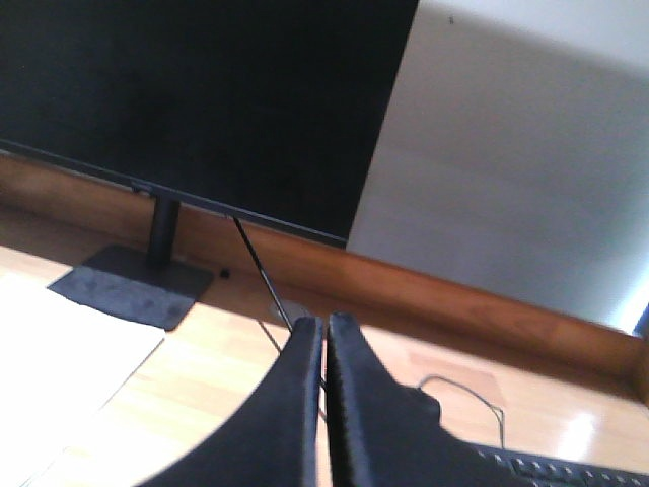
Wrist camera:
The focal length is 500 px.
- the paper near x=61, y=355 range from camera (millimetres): 541
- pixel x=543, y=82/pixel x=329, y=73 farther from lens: pixel x=543, y=82
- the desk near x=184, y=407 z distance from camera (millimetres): 531
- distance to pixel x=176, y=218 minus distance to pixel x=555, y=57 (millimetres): -494
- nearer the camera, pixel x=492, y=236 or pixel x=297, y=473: pixel x=297, y=473
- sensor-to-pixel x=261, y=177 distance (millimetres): 634
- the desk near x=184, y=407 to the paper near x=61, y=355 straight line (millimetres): 145
